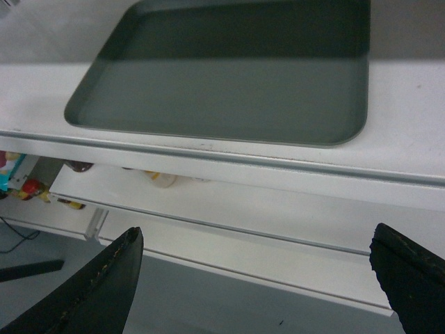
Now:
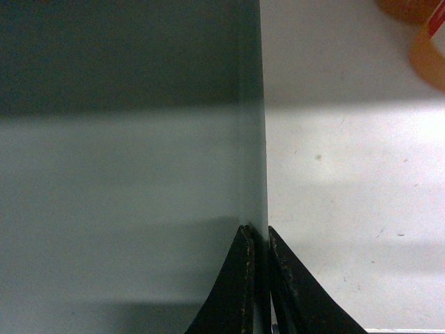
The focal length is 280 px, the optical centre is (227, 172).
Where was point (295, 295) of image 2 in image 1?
on the gripper
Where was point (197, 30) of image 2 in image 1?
out of view
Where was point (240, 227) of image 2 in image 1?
on the gripper
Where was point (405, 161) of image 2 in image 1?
out of view
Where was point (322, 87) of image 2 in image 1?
[425, 49]
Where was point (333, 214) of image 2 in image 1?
[425, 117]
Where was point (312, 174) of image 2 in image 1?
[412, 95]
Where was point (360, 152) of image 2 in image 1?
out of view
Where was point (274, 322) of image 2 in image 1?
on the gripper
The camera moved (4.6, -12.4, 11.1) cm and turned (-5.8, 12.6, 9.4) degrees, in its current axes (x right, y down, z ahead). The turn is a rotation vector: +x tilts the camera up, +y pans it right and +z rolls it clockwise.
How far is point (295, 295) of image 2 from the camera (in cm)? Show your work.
In image 1: it moves with the camera, so can't triangulate
Estimated depth ≈ 6.8 cm
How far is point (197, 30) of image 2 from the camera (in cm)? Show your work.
In image 1: out of view, so can't triangulate
Estimated depth ≈ 13.7 cm
